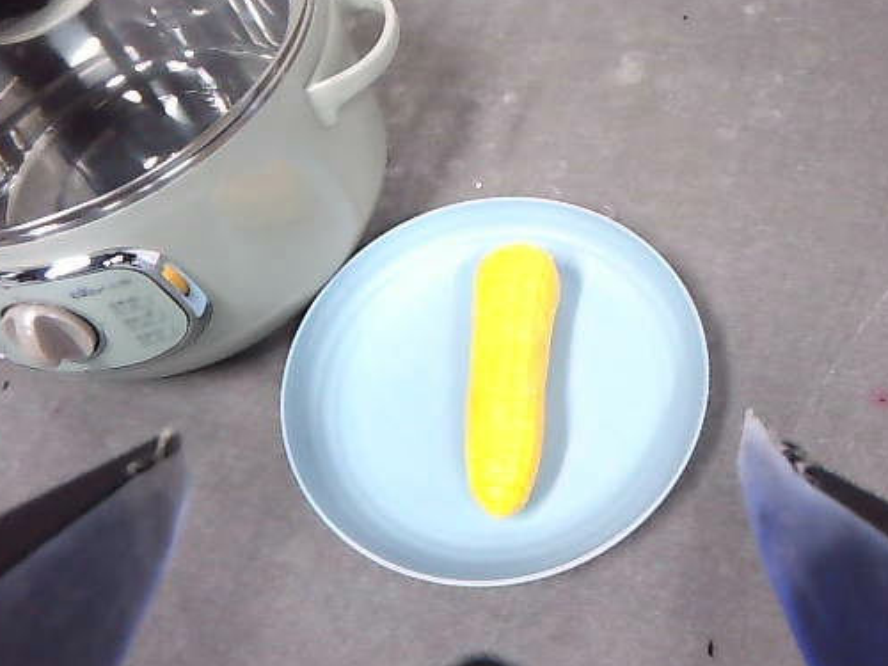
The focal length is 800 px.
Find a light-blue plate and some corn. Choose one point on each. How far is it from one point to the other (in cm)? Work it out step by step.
Light-blue plate: pixel (375, 377), depth ≈ 40.3 cm
Corn: pixel (517, 276), depth ≈ 37.6 cm
Offset across the image ≈ 8.6 cm
Depth offset = 40.3 − 37.6 = 2.7 cm
Total distance = √(offset across the image² + depth offset²) = √(8.6² + 2.7²) = 9.0 cm
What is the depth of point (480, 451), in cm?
33.8
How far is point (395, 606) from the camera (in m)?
0.34
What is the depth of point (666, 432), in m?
0.35
